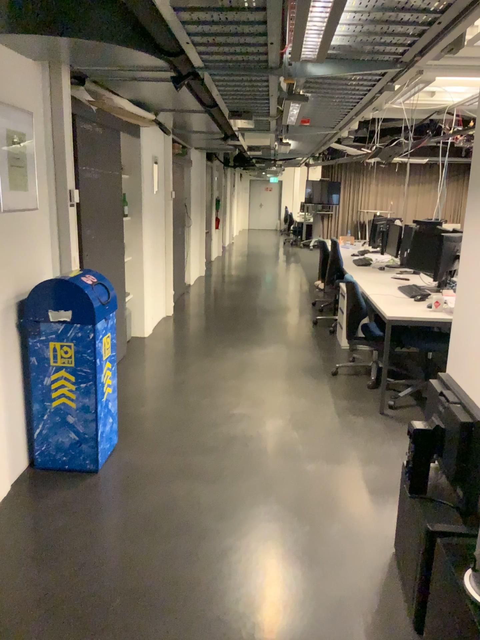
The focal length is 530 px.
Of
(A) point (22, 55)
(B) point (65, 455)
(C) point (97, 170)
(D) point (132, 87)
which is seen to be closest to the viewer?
(A) point (22, 55)

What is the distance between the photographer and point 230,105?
3.63 m

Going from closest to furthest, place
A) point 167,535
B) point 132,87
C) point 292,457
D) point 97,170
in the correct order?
point 167,535 → point 292,457 → point 132,87 → point 97,170

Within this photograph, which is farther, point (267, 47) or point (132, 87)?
point (132, 87)

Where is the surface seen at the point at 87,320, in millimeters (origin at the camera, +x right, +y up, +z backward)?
(-798, -37, -2809)

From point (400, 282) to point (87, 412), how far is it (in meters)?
2.99

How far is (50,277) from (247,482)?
1.61 metres

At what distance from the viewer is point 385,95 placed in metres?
3.24

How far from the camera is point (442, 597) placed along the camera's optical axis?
1.59 meters

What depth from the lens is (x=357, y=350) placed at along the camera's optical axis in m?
4.95

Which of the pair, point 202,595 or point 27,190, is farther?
point 27,190

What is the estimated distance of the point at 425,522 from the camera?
1.96 meters

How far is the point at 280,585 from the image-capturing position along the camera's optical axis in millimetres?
2131

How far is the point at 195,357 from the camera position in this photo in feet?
16.3

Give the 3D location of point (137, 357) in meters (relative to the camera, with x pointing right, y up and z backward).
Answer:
(-0.94, -0.41, -4.95)

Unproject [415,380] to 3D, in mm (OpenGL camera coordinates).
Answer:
(1393, -531, -4223)

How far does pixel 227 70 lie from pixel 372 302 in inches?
87.1

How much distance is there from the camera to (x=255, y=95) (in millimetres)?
3234

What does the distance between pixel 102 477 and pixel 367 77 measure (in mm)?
2544

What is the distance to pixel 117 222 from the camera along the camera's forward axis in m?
4.40

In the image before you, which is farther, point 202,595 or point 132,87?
point 132,87

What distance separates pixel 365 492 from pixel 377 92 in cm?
228

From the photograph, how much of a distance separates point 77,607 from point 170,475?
3.27 feet
